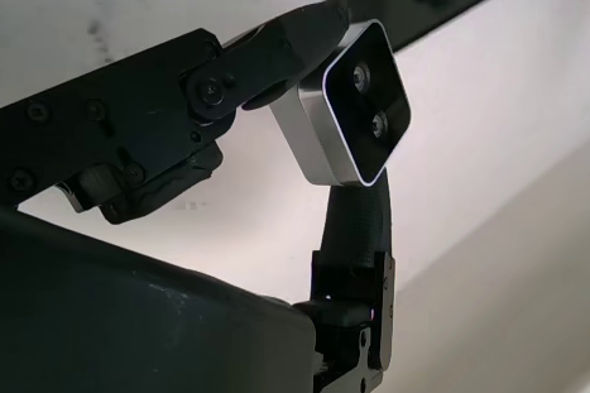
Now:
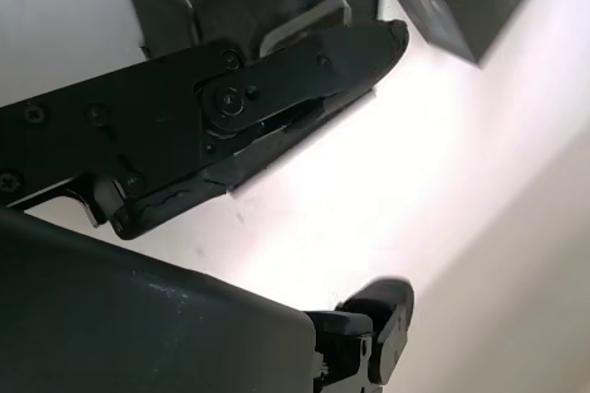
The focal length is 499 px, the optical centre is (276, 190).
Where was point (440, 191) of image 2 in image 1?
[507, 125]
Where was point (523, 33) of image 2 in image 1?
out of view
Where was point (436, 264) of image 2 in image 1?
[486, 204]
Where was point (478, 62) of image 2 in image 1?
out of view
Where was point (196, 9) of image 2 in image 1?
out of view
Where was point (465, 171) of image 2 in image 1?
[533, 110]
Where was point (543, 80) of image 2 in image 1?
out of view
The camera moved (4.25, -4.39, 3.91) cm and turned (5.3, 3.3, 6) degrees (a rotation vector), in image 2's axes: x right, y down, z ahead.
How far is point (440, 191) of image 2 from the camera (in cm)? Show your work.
Match in image 1: (507, 125)
Lens distortion: small
Corrected for the turn = (507, 125) rotated by (-5.3, -3.3, -6) degrees = (466, 151)
Parallax in y = 151 − 191 = -40 px
Pixels from centre = 151 − 190 = -39 px
Depth = (focal length × move down − pixels from centre × move ahead) / parallax = (499 × (-4.39) − (-39) × 3.91) / (-40) = (-2190.61 − (-152.49)) / (-40) = -2038.12 / (-40) = 51.0 cm
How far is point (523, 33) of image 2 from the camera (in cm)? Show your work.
Match in image 1: out of view, so can't triangulate
Estimated depth ≈ 42.8 cm
